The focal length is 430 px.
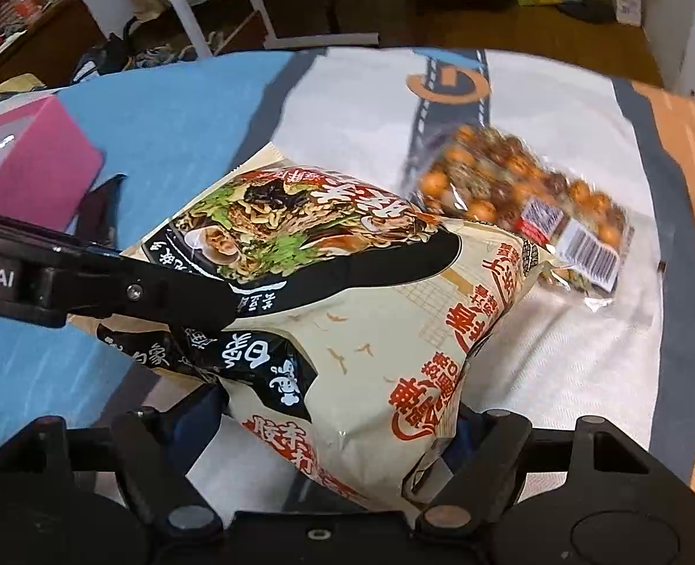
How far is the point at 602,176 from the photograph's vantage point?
270 mm

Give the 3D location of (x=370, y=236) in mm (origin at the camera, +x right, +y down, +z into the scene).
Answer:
(7, -15, 142)

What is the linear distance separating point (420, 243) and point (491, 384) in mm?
110

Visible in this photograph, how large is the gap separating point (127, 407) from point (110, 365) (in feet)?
0.134

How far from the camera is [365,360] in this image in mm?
113

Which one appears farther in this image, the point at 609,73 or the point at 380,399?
the point at 609,73

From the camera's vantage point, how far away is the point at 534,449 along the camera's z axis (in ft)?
0.284

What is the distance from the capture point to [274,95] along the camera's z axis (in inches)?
16.15

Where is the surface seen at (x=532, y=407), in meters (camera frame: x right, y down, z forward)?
(0.095, 0.062, 0.201)

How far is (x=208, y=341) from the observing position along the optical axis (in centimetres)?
12.8

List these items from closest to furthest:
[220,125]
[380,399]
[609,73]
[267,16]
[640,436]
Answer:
[380,399] < [640,436] < [220,125] < [609,73] < [267,16]

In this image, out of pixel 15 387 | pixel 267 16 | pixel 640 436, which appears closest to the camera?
pixel 640 436

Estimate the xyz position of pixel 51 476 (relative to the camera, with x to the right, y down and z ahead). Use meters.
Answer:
(-0.050, 0.033, 0.056)

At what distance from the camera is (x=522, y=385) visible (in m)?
0.207

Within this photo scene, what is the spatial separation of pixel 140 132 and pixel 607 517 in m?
0.524

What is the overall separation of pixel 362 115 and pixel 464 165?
14.1cm

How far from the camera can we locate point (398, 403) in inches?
4.19

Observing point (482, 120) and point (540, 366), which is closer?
point (540, 366)

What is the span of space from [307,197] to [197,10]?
6.334 feet

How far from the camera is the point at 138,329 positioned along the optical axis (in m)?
0.156

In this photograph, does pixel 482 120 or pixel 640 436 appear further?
pixel 482 120

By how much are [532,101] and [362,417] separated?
1.116ft

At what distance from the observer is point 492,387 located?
211 millimetres
